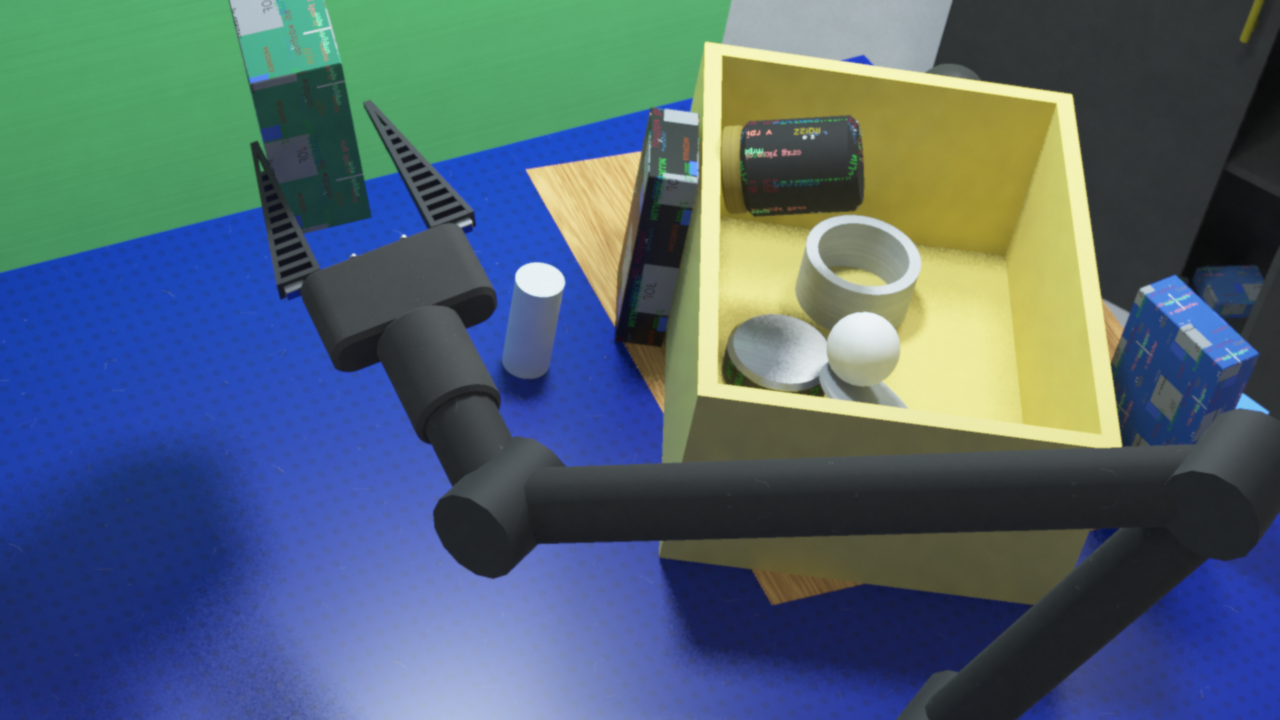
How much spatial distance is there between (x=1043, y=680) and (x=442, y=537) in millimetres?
374

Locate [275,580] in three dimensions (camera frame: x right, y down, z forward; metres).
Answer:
(-0.257, 0.155, 1.852)

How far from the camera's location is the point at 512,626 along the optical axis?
73.04 inches

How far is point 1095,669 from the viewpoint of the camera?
1.911 metres

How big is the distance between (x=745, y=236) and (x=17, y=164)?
2.071ft

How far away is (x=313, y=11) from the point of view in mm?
1685

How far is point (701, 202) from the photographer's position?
1.955 metres

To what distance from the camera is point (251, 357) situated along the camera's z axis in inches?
78.93

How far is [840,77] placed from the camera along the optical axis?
2097 mm

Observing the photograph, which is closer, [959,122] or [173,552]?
[173,552]

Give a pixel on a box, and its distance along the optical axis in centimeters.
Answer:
(303, 109), 168.3 centimeters

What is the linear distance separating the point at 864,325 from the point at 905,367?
0.120 m

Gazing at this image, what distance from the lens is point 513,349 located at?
2019mm

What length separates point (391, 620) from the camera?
6.044 feet

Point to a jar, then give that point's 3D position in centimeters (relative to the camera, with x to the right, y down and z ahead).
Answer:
(793, 166), at (11.5, -14.6, 197.5)

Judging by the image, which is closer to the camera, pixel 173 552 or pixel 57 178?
pixel 173 552

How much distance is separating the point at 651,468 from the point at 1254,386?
1.840 metres

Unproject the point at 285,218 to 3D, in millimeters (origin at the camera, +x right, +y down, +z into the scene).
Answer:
(-228, -91, 1690)

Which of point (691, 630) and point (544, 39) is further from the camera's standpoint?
point (544, 39)
